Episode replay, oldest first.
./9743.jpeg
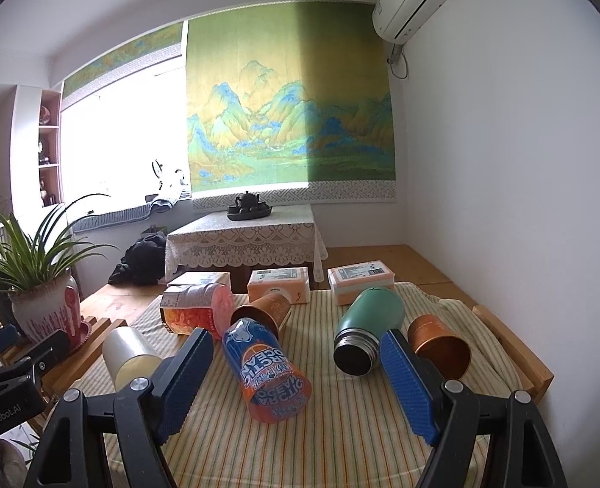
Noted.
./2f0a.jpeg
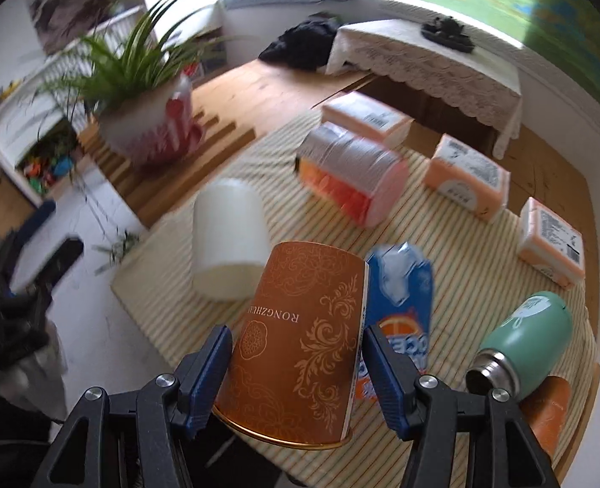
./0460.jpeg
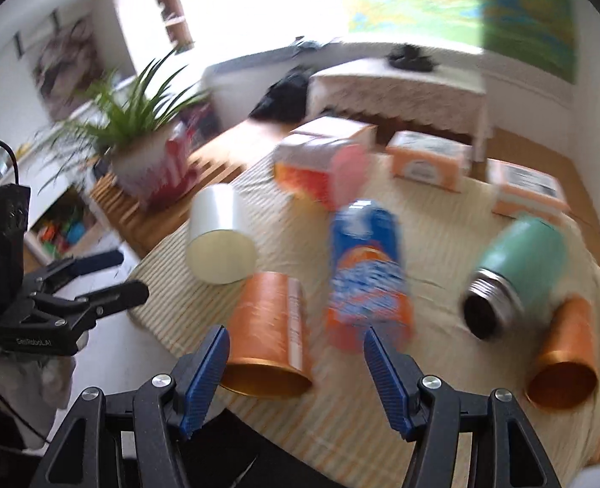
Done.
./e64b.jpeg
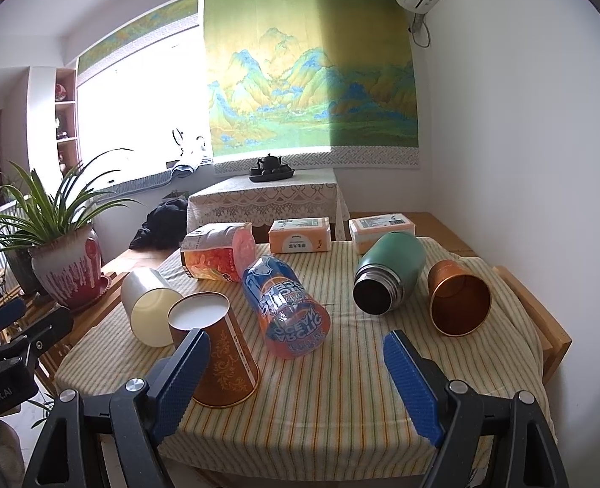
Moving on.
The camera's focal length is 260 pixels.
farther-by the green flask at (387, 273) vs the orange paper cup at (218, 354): 0.09m.
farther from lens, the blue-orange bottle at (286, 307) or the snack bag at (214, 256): The snack bag.
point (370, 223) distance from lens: 0.48m.
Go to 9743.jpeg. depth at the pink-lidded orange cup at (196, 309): 0.34m.
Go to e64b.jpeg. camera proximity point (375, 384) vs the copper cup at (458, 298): Point (375, 384).
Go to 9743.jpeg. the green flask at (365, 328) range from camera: 0.27m.
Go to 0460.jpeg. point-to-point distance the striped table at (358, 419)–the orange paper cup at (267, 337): 0.10m.
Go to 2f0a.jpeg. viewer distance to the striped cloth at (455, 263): 0.26m.
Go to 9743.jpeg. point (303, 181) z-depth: 1.78m.
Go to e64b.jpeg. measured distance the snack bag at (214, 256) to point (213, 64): 1.84m.
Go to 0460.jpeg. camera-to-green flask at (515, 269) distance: 0.15m.
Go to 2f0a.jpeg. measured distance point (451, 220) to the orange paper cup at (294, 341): 0.28m.
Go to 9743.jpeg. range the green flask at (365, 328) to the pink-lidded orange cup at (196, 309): 0.23m.
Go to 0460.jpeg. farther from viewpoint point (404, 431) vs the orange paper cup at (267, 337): The orange paper cup at (267, 337).
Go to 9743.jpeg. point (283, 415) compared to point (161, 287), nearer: Point (283, 415).
